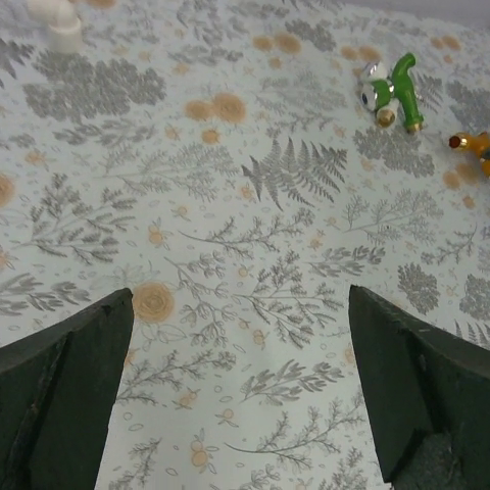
Measured at the fingertips, my distance to the white elbow fitting is 0.419 m.
